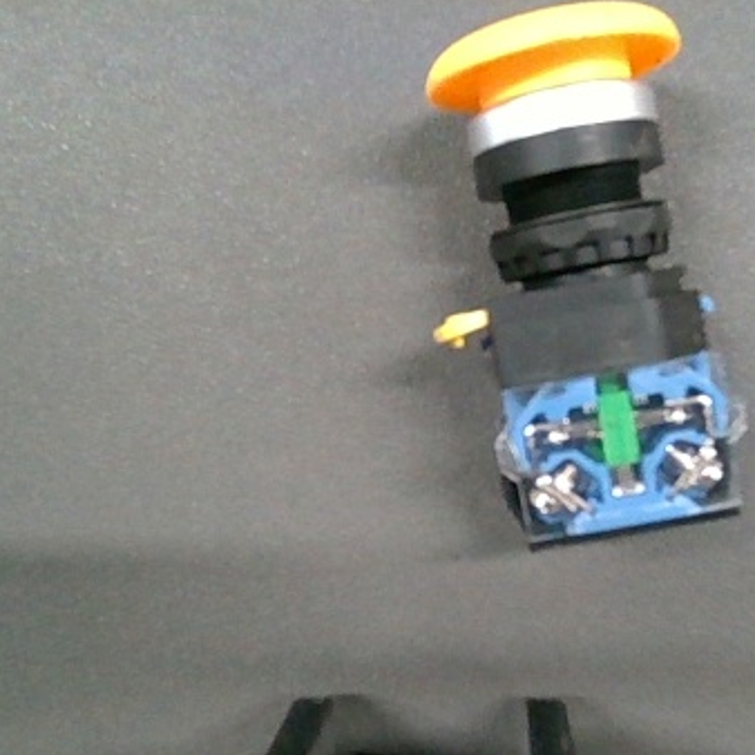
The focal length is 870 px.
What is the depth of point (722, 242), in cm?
15.2
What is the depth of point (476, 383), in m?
0.155
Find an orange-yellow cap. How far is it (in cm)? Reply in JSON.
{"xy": [606, 39], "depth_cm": 11.9}
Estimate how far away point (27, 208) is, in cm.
15.5
